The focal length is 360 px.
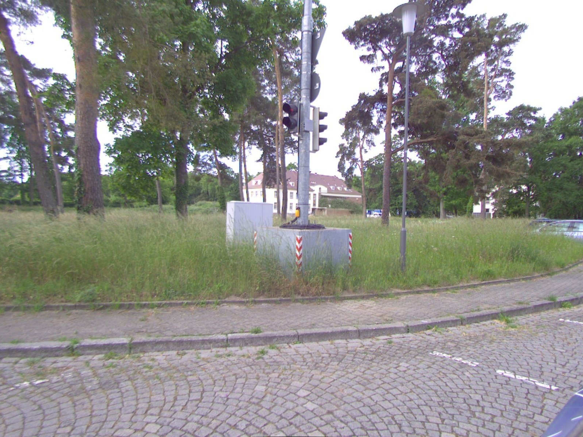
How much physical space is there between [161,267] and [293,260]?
223cm

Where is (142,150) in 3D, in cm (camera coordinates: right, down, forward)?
(-794, -348, 1934)

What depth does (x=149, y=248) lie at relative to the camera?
6707 mm

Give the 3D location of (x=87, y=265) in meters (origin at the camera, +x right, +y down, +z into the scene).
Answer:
(-3.24, 0.72, 5.82)

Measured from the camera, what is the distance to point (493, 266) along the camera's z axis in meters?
8.21

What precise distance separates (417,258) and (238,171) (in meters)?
40.7

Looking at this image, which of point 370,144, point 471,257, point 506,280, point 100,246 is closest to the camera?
point 100,246

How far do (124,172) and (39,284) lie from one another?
13.4 metres

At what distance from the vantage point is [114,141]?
15484mm

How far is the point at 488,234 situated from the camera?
9904mm

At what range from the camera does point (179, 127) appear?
349 inches

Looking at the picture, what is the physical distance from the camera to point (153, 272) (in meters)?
6.06

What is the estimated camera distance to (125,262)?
6069 mm

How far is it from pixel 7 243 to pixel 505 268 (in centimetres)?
986

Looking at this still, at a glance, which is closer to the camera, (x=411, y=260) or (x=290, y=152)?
(x=411, y=260)

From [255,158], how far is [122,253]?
182 feet

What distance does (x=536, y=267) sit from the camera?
9044 millimetres

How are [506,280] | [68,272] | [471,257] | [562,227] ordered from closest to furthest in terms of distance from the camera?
1. [68,272]
2. [506,280]
3. [471,257]
4. [562,227]

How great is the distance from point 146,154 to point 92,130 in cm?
788

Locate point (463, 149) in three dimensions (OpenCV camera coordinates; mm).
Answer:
(9738, -3777, 20330)

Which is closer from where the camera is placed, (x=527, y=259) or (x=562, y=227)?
(x=527, y=259)

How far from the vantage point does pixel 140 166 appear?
1630cm

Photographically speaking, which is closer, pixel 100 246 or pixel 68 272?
pixel 68 272
